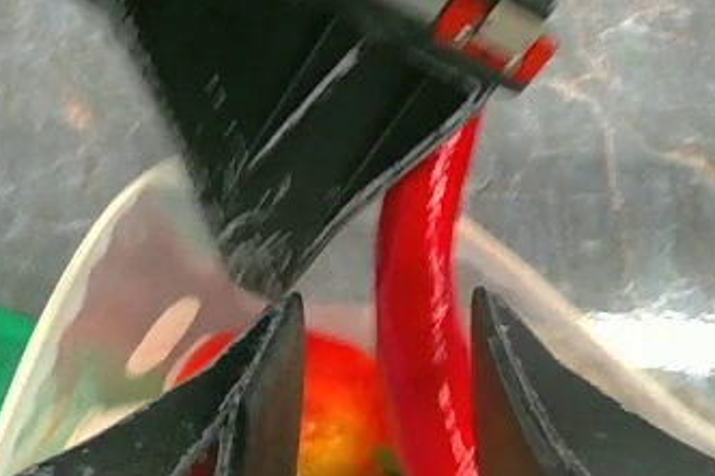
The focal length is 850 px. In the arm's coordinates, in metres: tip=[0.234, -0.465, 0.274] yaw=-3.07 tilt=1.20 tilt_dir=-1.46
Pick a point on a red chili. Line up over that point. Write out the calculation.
Red chili: at (427, 248)
Spot straight below the gripper: (450, 420)
Error right in the image ~ 0.005 m, ignoring height (the point only appears left of the landing spot because of the viewpoint)
Error up in the image ~ 0.019 m
Image right, in the arm's axes = (cos(yaw), sin(yaw)) = (cos(-3.07), sin(-3.07)) = (-0.997, -0.072)
Image up, in the arm's axes = (-sin(yaw), cos(yaw)) = (0.072, -0.997)
Move = error right * image right + error up * image up = 0.005 * (-0.997, -0.072) + 0.019 * (0.072, -0.997) = (-0.004, -0.019) m
New position = tip + move = (0.234, -0.465) + (-0.004, -0.019) = (0.230, -0.484) m
Distance to move = sqrt((-0.004)**2 + (-0.019)**2) = 0.019 m
Lined up to begin with (within 0.02 m)? 0.019 < 0.02, so yes
